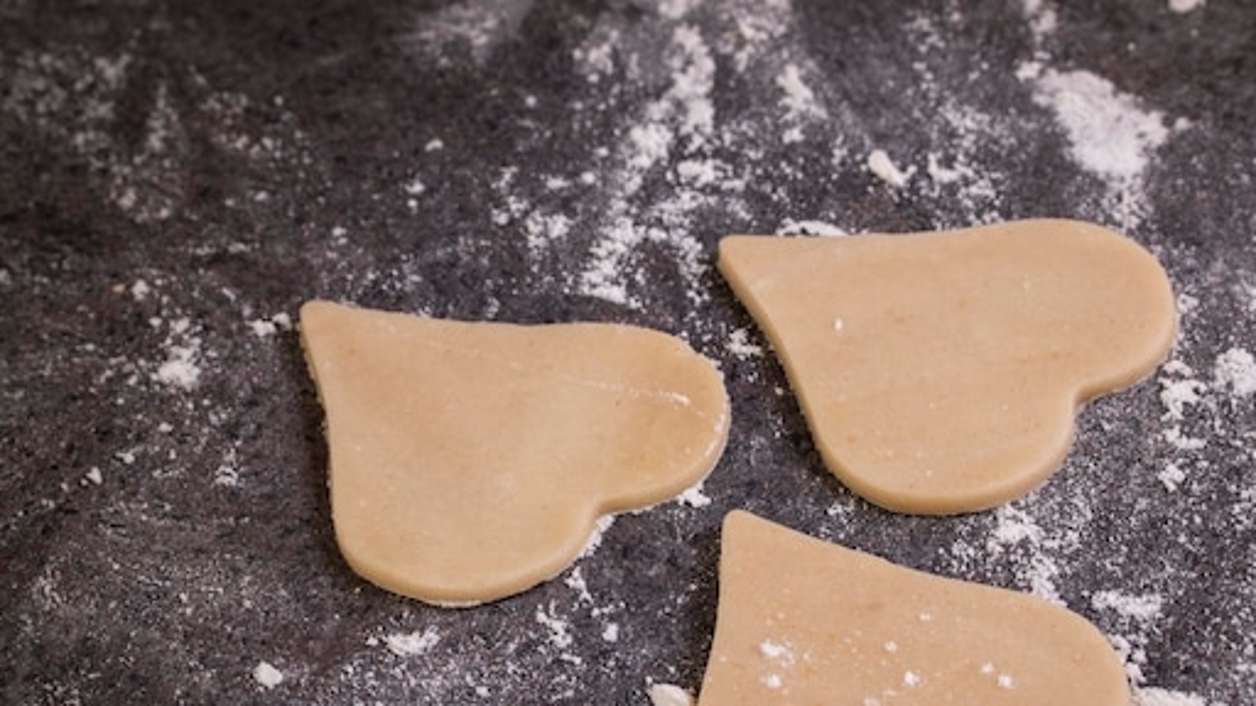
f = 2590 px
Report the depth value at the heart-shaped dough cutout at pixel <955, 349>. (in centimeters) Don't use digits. Forty-three centimetres.
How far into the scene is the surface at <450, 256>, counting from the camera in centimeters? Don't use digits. Forty-seven centimetres.
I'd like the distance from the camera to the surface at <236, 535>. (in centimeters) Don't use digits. Forty-three centimetres.
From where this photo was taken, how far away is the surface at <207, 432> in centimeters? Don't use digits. Forty-five centimetres.
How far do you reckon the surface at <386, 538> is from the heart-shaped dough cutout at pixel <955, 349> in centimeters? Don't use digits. Ten centimetres.
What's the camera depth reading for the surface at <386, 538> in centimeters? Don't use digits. Forty-two centimetres.
